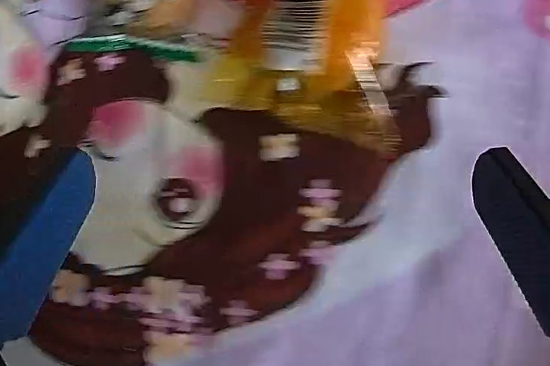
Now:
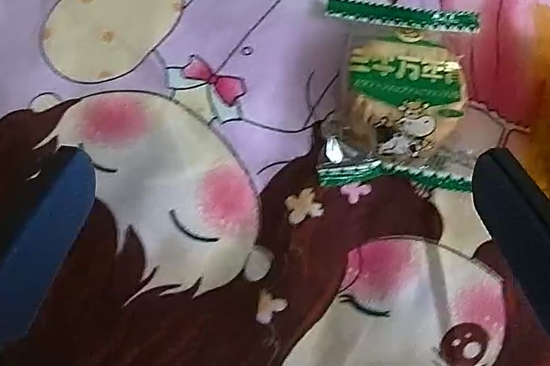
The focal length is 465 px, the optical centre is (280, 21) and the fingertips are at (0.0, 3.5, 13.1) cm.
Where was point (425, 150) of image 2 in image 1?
[146, 22]
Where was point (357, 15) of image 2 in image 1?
out of view
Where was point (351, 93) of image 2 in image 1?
out of view
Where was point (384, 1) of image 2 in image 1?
out of view
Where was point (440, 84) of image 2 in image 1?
out of view
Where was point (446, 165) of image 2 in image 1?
[184, 42]
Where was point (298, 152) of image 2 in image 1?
[74, 33]
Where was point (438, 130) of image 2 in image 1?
[159, 7]
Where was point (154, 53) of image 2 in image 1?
out of view
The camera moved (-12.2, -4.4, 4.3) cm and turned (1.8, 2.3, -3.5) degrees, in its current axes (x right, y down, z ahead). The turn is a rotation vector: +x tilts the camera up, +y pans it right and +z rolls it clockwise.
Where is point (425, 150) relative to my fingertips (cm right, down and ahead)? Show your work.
Same point in image 1: (146, 22)
Lens distortion: significant, but it mostly cancels in the depth
Corrected for the turn = (146, 22) rotated by (-1.8, -2.3, 3.5) degrees = (125, 28)
Parallax in x = 125 − 425 = -300 px
Pixels from centre = 125 − 280 = -155 px
Depth = (focal length × move right − pixels from centre × move ahead) ÷ parallax = (465 × (-12.2) − (-155) × 4.3) ÷ (-300) = (-5673 − (-666.5)) ÷ (-300) = -5006.5 ÷ (-300) = 16.7 cm
Right of the camera ≈ 5.5 cm
Down from the camera ≈ 4.9 cm
Offset = (right, down, depth) − fingertips = (5.5, 4.9, 16.7) − (0.0, 3.5, 13.1) = (5.5, 1.4, 3.6) cm
If I closed now, would that point be between the fingertips? no
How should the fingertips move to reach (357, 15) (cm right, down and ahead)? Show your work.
Same point in image 1: out of view, so can't triangulate
Depth by eye ≈ 19.5 cm
Right of the camera = (x − centre x) × depth ÷ focal length = (357 − 280) × 19.5 ÷ 465 = 3.2 cm
Down from the camera = (y − centre y) × depth ÷ focal length = (15 − 21) × 19.5 ÷ 465 = -0.3 cm
Offset = (right, down, depth) − fingertips = (3.2, -0.3, 19.5) − (0.0, 3.5, 13.1) = (3.2, -3.8, 6.4) cm
If I closed now, would that point be between the fingertips? no
